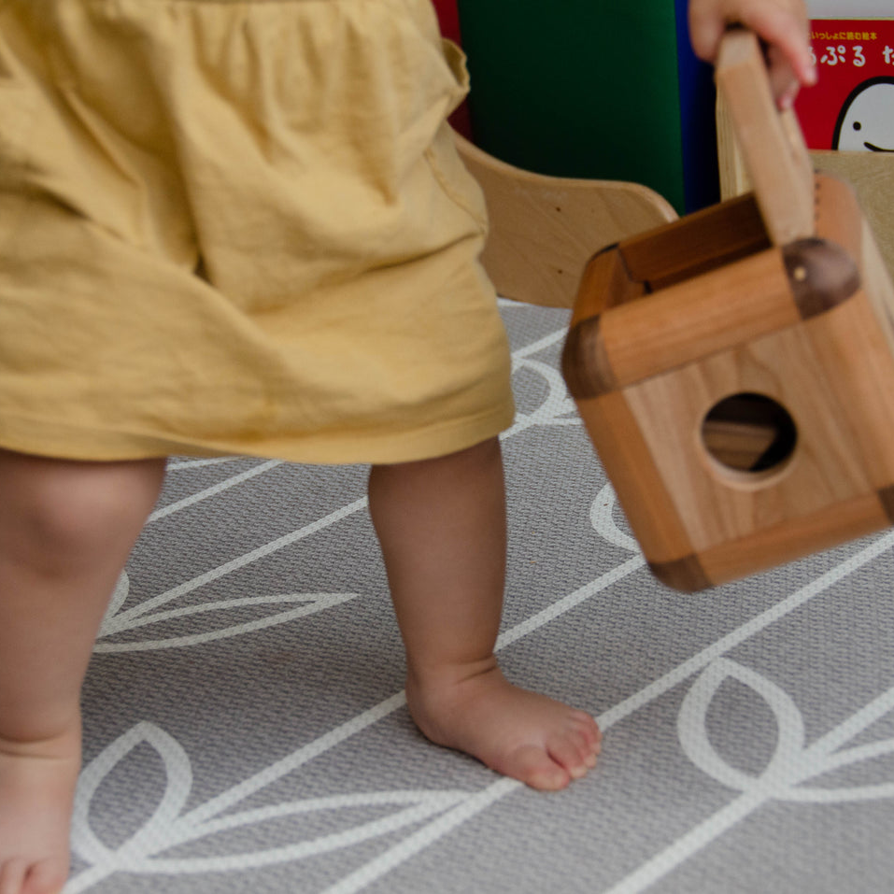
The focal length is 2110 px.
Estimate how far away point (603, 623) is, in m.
1.261
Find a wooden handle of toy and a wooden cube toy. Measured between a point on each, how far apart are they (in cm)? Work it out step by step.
Wooden handle of toy: pixel (767, 139), depth ≈ 96.2 cm
Wooden cube toy: pixel (753, 366), depth ≈ 97.1 cm
Difference across the image ≈ 10.3 cm
Depth difference = 97.1 - 96.2 = 0.9 cm
Total distance = √(difference across the image² + depth difference²) = √(10.3² + 0.9²) = 10.3 cm
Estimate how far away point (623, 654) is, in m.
1.228
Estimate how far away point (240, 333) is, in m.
1.027
